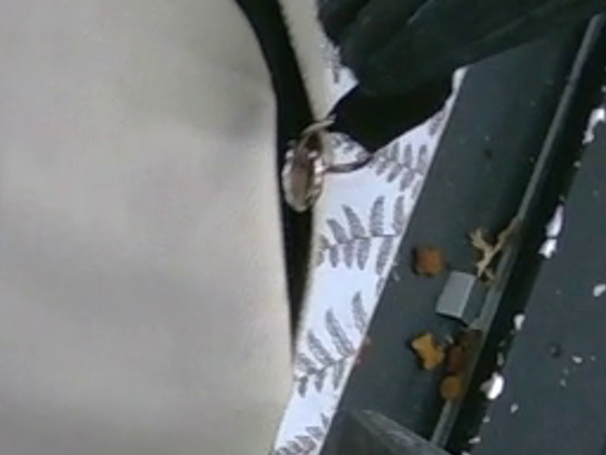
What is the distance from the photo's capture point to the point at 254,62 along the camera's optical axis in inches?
6.34

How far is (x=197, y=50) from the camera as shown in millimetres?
162

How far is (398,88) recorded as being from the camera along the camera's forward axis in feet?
0.434

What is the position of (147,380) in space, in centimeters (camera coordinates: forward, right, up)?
(16.4, -2.6, -2.5)

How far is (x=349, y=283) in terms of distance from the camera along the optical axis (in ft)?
0.968

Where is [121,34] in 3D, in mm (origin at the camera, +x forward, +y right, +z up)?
(162, -29, 31)

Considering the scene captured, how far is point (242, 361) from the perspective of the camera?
0.161 meters

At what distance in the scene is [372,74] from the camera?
0.128 meters

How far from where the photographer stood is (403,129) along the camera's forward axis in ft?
0.473

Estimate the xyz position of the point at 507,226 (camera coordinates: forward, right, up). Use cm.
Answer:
(33.0, 5.9, 0.0)

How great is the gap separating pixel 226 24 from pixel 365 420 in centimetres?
6.4

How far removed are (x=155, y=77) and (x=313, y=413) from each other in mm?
151

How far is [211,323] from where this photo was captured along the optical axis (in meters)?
0.162

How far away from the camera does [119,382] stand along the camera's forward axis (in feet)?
0.542
